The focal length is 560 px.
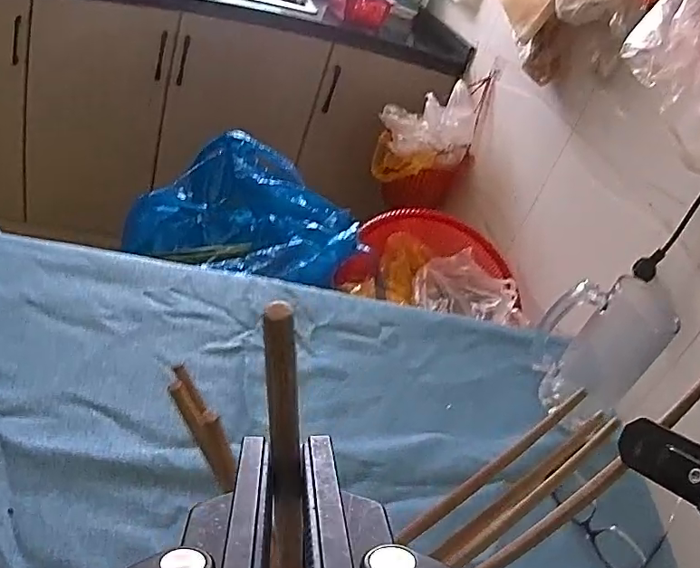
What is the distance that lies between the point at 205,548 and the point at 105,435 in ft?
1.026

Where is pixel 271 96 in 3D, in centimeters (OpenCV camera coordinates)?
(-18.6, -46.3, 130.6)

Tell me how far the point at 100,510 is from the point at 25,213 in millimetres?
1377

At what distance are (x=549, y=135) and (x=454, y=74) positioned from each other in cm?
45.4

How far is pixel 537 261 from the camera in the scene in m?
0.973

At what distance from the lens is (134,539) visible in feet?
0.992

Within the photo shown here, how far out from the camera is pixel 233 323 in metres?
0.480

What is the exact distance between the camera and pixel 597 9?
74.8cm

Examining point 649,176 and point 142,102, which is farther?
point 142,102

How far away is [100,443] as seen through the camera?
34.4 cm

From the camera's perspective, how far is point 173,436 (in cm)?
37.2

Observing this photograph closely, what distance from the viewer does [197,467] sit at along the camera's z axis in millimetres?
359

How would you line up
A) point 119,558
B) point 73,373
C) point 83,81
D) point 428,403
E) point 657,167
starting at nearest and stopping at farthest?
point 119,558 → point 73,373 → point 428,403 → point 657,167 → point 83,81

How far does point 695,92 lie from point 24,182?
1529mm

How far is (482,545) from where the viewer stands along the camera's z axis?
0.753 feet

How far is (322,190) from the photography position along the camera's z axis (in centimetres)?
150.9

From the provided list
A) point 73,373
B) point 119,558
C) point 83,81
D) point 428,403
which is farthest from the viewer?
point 83,81

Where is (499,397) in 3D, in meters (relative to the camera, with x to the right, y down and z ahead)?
(0.149, 0.110, 0.529)

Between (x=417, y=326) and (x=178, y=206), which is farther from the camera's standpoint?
(x=178, y=206)

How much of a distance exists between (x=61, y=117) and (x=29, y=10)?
0.299 meters

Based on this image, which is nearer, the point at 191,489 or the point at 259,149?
the point at 191,489

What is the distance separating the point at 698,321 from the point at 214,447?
2.172 ft

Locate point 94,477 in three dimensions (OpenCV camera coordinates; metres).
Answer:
(-0.166, 0.128, 0.323)
